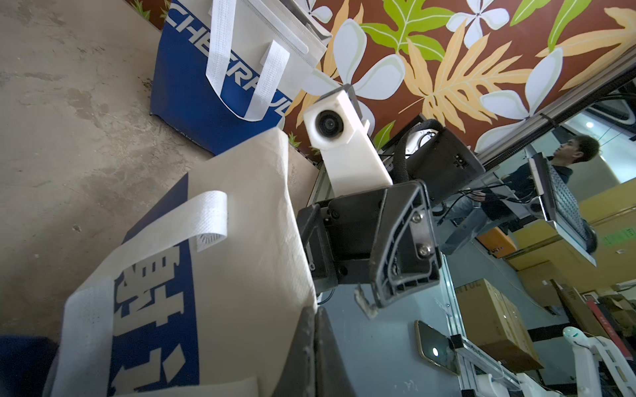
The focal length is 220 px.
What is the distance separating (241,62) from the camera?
313mm

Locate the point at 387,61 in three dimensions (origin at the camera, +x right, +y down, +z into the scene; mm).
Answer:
(165, -288, 514)

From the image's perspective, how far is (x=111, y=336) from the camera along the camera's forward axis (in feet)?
0.492

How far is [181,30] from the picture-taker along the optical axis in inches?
12.09

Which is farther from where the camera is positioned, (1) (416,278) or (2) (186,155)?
(2) (186,155)

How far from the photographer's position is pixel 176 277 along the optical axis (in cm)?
13.7

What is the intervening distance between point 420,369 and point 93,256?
58.9cm

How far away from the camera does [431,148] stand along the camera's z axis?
0.236 meters

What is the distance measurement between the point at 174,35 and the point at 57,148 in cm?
20.5

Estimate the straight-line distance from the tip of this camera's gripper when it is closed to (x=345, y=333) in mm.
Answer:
365

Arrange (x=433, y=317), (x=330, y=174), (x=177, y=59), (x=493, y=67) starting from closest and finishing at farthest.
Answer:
1. (x=330, y=174)
2. (x=177, y=59)
3. (x=493, y=67)
4. (x=433, y=317)

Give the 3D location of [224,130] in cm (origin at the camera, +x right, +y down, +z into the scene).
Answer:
(-15.1, -10.0, 37.0)

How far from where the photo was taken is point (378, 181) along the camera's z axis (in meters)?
0.176

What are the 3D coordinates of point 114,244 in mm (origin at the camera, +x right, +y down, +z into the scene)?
(-245, 56, 271)

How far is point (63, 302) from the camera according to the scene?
0.221 metres

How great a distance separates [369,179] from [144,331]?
17.8cm

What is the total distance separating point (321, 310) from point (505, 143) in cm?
65.1

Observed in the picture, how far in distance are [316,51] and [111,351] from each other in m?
0.350

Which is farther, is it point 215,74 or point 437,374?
point 437,374

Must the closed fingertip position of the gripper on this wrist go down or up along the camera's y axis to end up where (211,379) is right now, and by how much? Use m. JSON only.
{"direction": "down", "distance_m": 0.032}

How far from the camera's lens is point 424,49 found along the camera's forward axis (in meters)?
0.485

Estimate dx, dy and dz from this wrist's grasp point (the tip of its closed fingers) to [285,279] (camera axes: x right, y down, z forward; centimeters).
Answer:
(-1.4, -1.3, 1.1)

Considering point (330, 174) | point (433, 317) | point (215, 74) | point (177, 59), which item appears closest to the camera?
point (330, 174)

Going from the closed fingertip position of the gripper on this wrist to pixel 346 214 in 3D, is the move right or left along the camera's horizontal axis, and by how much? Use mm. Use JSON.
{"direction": "right", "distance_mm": 25}

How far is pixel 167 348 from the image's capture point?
12.5 centimetres

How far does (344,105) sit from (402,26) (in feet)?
1.480
